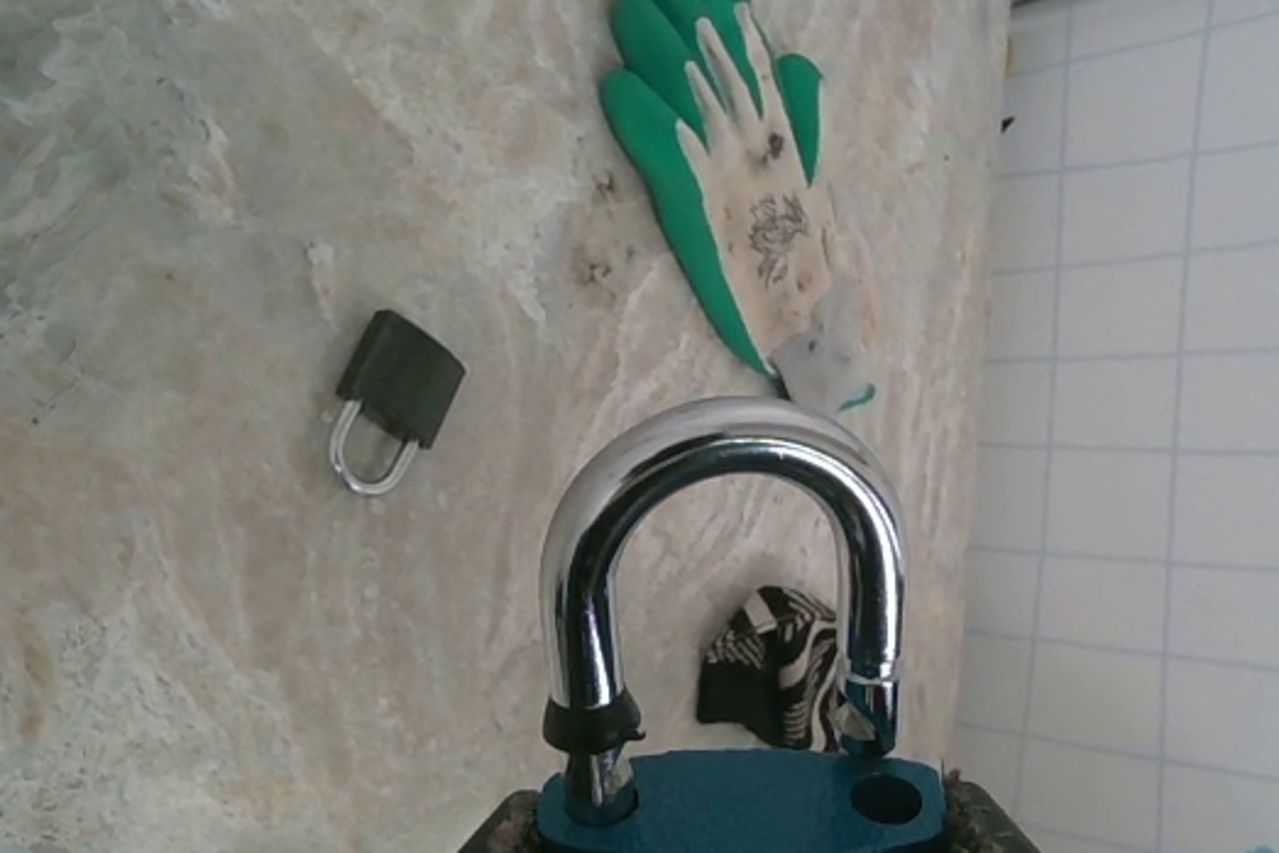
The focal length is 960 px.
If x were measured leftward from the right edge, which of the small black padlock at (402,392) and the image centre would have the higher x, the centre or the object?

the object

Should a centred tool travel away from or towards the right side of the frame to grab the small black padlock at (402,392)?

away from

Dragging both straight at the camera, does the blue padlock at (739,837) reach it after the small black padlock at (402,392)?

no

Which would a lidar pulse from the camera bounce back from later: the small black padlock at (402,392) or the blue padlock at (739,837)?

the small black padlock

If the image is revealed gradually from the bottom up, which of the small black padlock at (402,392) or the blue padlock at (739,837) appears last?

the small black padlock

